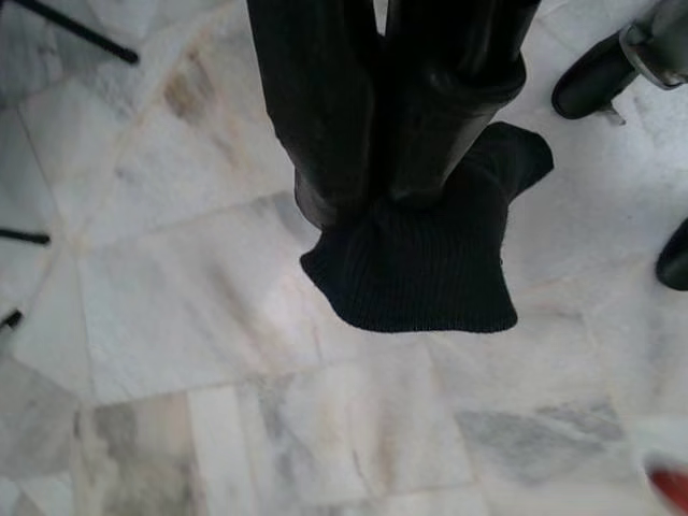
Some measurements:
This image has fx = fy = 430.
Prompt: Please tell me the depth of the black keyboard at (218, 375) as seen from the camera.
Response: No black keyboard in view, so I can't say.

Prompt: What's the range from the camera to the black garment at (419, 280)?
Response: From the viewpoint of this photo, the black garment at (419, 280) is 8.7 cm away.

